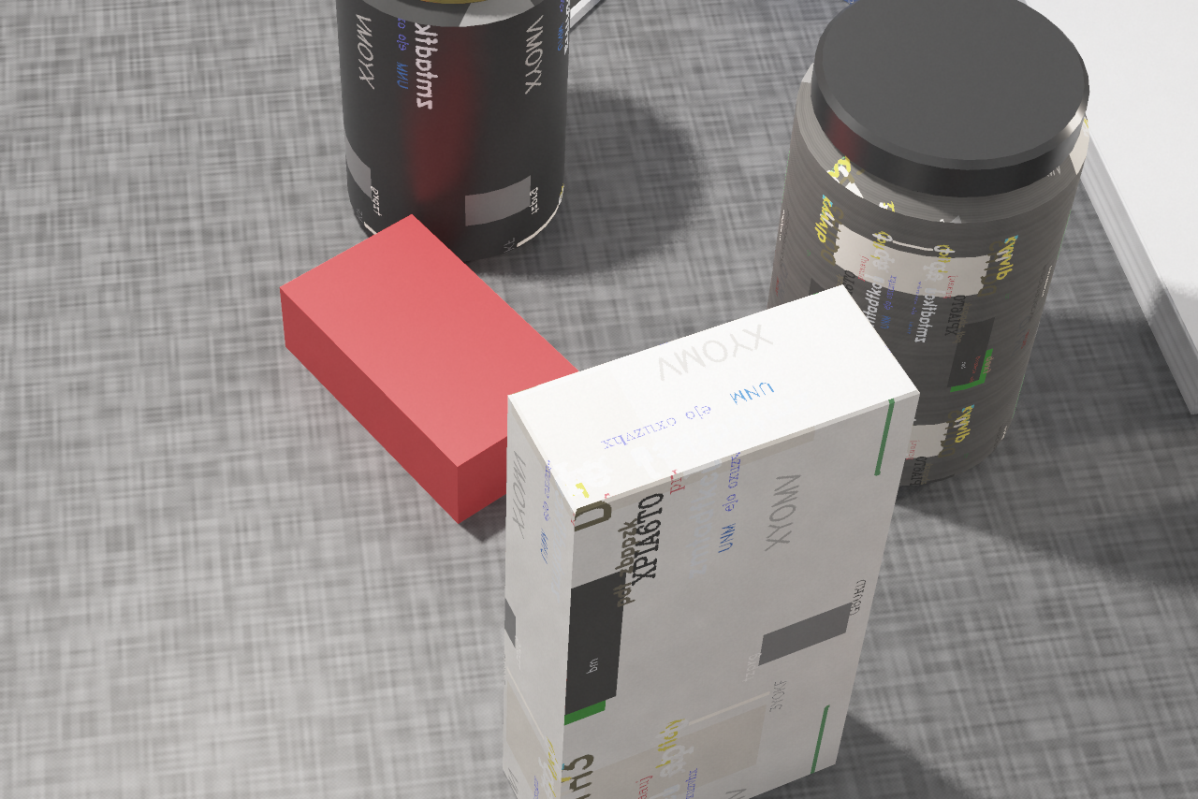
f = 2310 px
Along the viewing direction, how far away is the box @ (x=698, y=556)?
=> 0.575 meters
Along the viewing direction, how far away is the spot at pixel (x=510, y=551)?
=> 0.604 meters
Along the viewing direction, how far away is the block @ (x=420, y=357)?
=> 0.758 meters
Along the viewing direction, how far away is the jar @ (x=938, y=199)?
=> 0.666 meters
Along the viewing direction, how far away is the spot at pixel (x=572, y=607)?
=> 0.567 meters
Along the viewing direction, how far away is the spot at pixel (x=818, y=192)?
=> 0.687 meters
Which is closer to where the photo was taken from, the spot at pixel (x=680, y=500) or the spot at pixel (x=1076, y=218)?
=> The spot at pixel (x=680, y=500)
